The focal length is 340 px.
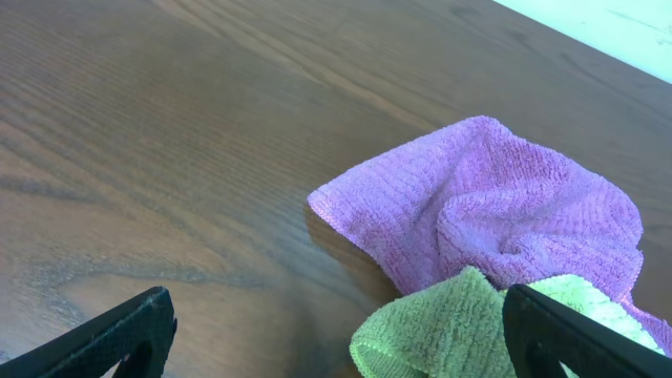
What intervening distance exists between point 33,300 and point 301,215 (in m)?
0.145

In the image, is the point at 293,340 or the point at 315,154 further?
the point at 315,154

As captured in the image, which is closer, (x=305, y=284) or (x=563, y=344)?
(x=563, y=344)

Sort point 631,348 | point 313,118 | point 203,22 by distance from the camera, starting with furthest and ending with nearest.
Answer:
point 203,22
point 313,118
point 631,348

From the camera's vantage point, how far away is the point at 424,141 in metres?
0.245

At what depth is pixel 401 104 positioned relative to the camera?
0.318 meters

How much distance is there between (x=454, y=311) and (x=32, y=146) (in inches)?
10.04

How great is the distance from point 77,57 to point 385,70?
0.850ft

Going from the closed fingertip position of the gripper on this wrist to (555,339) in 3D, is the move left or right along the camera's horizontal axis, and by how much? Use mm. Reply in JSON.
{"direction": "right", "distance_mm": 49}

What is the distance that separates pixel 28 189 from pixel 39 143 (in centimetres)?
3.3

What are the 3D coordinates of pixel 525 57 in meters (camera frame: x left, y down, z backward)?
(-0.247, -0.167, -0.433)

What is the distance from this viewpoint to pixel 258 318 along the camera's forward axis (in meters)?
0.187

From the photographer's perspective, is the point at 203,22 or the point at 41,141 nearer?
the point at 41,141

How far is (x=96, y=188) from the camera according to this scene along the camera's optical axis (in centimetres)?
20.2

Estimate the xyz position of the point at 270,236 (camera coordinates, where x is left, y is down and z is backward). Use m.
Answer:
(0.039, 0.031, -0.214)

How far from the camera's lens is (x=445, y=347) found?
139 mm

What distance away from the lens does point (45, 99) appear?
8.85 inches

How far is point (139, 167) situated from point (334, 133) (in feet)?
0.463

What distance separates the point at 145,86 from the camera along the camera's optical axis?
252 millimetres

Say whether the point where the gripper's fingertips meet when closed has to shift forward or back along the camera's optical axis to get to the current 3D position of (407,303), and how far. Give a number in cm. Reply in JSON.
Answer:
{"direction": "forward", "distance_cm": 5.9}

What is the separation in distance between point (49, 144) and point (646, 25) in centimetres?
69.5

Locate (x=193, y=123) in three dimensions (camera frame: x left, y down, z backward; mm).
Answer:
(100, -46, -245)

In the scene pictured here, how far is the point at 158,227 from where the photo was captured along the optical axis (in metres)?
0.199

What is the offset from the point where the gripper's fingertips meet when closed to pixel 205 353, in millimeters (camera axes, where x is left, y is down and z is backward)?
(64, 49, -77)

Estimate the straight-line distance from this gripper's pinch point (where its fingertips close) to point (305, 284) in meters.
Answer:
0.112

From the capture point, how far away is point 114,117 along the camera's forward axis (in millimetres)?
231

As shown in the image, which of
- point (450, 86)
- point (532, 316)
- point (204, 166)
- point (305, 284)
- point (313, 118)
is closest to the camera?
point (532, 316)
